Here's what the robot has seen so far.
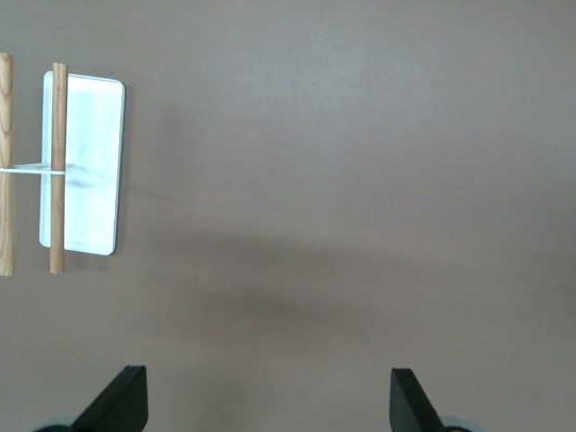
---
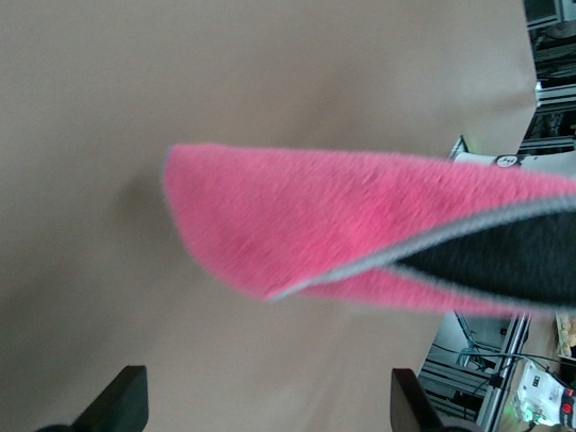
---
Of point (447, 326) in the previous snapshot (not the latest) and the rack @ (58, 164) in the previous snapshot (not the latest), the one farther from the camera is point (447, 326) in the previous snapshot (not the latest).
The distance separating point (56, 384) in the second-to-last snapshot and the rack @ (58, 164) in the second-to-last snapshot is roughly 37.1 cm.
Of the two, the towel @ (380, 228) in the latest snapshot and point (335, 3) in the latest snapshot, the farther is point (335, 3) in the latest snapshot.
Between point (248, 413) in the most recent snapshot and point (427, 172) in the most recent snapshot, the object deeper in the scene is point (248, 413) in the most recent snapshot.
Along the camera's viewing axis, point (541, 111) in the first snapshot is 52.4 cm out.
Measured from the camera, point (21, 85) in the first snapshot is 56.2 cm away.
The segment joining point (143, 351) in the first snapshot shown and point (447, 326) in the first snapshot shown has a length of 44.8 cm.
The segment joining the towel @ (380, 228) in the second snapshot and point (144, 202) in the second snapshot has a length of 28.7 cm.
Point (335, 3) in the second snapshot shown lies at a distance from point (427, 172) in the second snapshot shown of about 50.0 cm.
